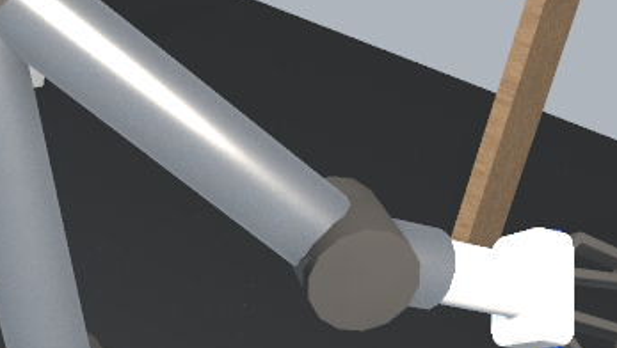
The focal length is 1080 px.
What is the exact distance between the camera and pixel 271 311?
2.67m

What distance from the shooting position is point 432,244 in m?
0.76

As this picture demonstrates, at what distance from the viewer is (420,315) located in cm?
283.9

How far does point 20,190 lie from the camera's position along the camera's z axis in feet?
2.21

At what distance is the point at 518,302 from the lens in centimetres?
79.7
